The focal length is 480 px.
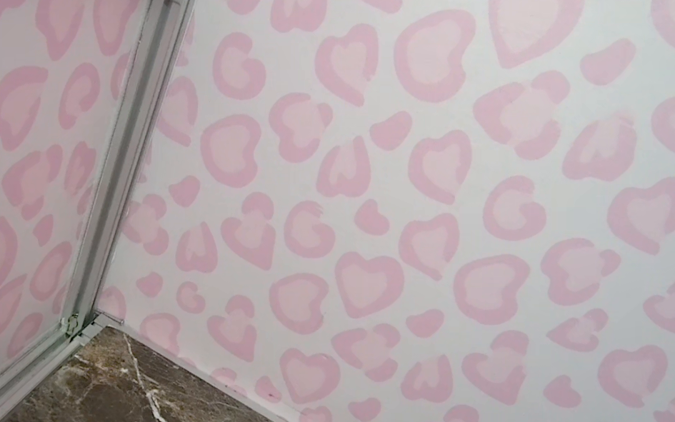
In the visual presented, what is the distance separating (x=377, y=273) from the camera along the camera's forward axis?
0.545 meters

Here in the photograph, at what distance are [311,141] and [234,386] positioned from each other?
29.9cm

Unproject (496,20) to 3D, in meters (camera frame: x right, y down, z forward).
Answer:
(0.127, -0.149, 0.497)

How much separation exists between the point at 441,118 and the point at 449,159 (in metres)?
0.038

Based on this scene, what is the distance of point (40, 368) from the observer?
1.410 ft

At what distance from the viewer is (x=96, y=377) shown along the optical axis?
17.70 inches

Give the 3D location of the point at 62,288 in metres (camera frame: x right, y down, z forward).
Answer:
(-0.329, 0.083, 0.513)

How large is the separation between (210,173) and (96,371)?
240 mm

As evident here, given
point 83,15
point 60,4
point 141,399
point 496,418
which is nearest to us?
point 60,4

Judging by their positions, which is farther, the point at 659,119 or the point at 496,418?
the point at 496,418

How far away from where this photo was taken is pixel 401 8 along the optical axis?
19.47 inches

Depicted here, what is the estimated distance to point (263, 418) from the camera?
1.781ft

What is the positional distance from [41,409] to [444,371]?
431 mm

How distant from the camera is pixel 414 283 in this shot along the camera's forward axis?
1.794 feet

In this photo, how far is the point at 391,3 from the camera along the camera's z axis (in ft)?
1.619

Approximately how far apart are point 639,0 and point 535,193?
154mm

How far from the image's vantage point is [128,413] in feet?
1.421

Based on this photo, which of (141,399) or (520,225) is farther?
(520,225)

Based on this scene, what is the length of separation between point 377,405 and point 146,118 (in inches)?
15.99

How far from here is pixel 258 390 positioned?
1.914ft

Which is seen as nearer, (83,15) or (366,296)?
(83,15)

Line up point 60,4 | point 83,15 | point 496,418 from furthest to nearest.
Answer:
point 496,418 → point 83,15 → point 60,4

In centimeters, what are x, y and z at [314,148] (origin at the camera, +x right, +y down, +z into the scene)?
(-2.9, -5.8, 52.1)
